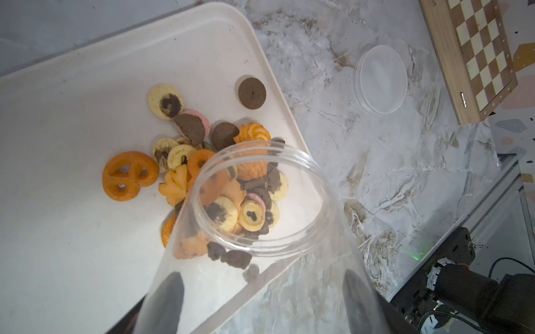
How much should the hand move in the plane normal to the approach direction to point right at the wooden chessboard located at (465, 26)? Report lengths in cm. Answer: It's 29.1cm to the right and 14.5cm up.
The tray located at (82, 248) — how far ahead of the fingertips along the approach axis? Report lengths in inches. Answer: It's 2.2in.
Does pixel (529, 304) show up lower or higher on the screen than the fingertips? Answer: Pixel (529, 304) is lower in the photo.
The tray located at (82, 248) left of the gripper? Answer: Yes
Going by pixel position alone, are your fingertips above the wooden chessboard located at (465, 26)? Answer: No.
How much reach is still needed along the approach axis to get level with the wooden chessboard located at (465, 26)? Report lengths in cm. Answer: Roughly 27.1cm.
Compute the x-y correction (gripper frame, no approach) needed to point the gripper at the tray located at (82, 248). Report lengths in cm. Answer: Shift 15.8cm to the left and 3.9cm down.
